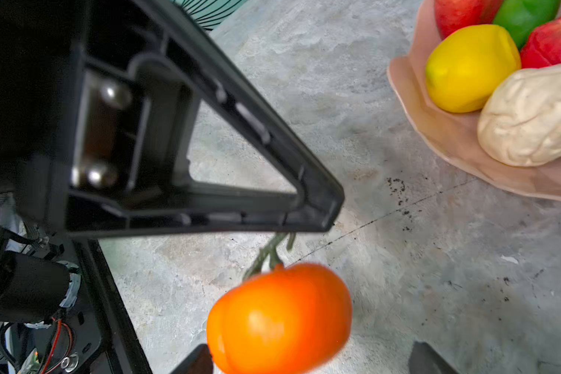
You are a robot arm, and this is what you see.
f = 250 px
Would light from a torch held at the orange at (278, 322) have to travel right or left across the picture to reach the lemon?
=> right
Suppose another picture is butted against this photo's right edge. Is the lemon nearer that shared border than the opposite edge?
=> yes
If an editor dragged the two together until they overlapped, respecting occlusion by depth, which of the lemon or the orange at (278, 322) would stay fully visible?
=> the orange
